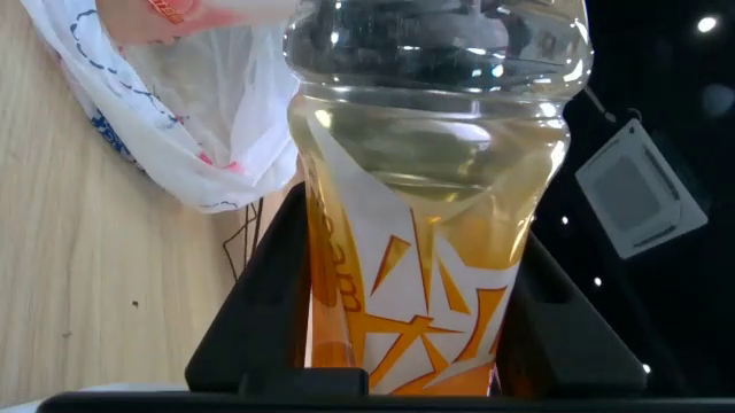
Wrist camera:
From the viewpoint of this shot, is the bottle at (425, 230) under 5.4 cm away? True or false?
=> False.
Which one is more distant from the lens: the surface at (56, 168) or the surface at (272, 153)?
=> The surface at (272, 153).
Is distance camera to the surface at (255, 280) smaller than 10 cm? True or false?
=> True.
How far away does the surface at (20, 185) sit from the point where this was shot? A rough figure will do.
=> 18 cm.
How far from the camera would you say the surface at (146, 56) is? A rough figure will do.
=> 38 cm.
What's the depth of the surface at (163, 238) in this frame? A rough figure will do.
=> 32 cm.
